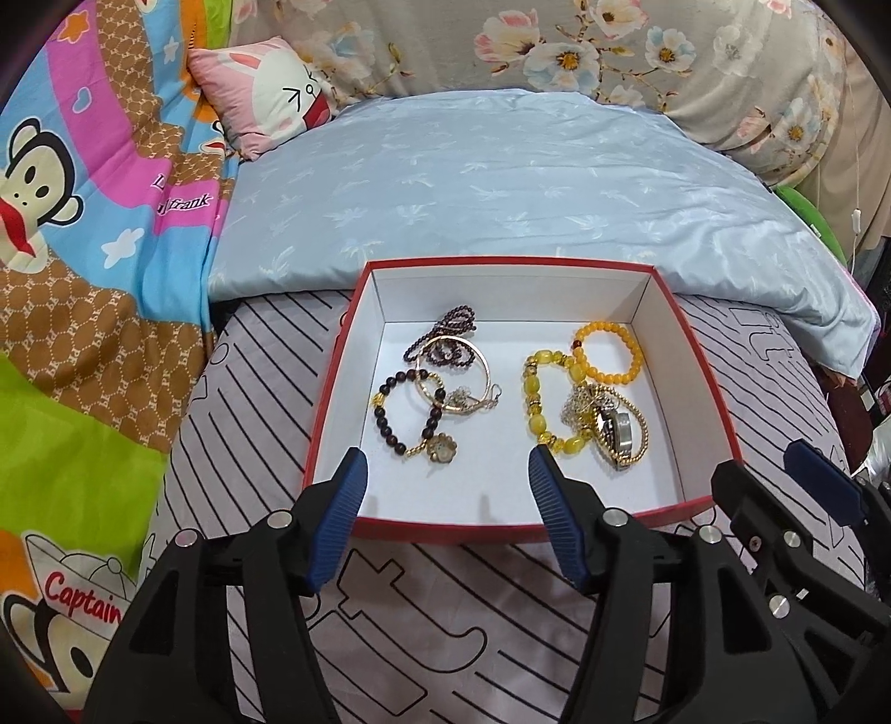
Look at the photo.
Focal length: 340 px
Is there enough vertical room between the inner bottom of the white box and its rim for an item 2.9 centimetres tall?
Yep.
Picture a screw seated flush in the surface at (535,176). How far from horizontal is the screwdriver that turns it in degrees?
90
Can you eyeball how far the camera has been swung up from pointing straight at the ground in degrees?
37
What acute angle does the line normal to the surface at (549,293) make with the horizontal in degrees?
3
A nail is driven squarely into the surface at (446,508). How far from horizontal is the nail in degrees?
90
